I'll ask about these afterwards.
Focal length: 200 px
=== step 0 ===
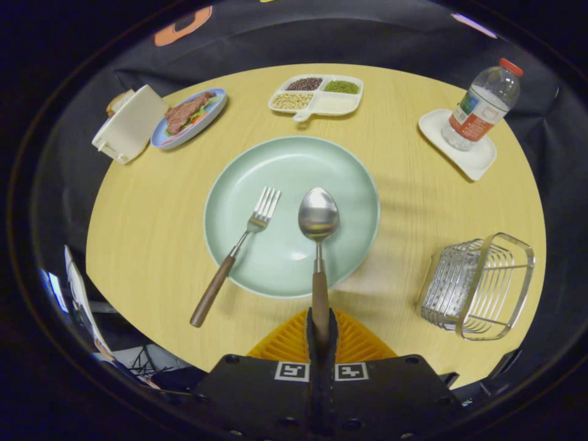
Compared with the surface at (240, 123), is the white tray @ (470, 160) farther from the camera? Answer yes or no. No.
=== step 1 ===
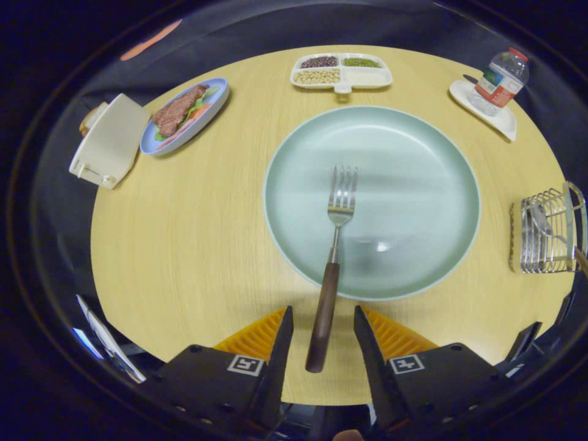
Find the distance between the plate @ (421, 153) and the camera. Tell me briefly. Maybe 6.5 inches.
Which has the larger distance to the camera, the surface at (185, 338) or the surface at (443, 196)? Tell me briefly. the surface at (185, 338)
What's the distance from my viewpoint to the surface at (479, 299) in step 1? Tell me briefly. Estimated at 4.5 inches.
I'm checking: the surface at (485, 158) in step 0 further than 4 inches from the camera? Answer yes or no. Yes.
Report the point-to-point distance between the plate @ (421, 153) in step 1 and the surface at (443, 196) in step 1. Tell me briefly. Somewhere around 2.3 inches.
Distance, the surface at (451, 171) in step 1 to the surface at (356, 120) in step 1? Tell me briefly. Approximately 4.7 inches.
